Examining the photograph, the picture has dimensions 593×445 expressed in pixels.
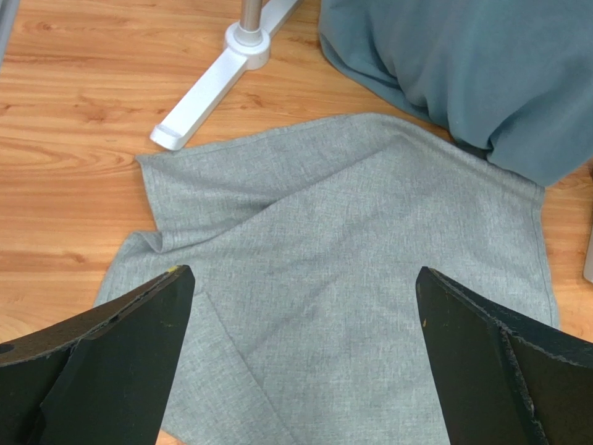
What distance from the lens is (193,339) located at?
1.236 feet

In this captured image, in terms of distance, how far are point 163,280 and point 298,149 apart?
37.1 cm

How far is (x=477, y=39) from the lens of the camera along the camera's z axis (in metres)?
0.363

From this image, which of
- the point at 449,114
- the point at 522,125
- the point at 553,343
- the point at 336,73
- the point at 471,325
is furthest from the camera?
the point at 336,73

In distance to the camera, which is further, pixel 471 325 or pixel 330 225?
pixel 330 225

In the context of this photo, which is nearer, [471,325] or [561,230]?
[471,325]

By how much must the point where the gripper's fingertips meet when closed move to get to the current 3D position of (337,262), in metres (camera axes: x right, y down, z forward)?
(0.041, 0.023, 0.281)

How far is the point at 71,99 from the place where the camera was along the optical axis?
458mm

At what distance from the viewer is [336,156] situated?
19.05 inches

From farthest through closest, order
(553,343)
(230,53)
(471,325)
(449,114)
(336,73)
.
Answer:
(336,73) → (230,53) → (449,114) → (471,325) → (553,343)

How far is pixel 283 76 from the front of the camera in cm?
52.2

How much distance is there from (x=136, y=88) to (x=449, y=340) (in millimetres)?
472

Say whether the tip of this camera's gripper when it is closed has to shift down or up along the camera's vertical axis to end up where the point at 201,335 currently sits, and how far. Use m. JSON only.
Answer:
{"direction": "down", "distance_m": 0.086}

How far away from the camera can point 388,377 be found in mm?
391

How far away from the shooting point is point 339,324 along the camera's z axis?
0.404m

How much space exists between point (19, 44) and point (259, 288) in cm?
40.5

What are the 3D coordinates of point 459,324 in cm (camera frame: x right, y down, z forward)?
(4.4, 2.8, 10.7)

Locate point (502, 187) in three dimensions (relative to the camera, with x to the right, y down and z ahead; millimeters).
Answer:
(259, -44, 497)

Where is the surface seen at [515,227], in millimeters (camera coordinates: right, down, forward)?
(271, 6, 486)

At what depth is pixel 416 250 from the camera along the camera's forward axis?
1.481 feet

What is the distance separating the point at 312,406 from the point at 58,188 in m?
0.333

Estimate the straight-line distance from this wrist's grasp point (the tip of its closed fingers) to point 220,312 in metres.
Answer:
0.263

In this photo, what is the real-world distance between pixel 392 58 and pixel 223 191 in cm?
25.9

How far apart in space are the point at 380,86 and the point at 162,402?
1.623 ft

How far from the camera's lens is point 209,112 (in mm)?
469

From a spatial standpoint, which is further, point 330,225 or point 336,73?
point 336,73

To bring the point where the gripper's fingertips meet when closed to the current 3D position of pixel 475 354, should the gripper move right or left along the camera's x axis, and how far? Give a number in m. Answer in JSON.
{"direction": "right", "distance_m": 0.041}
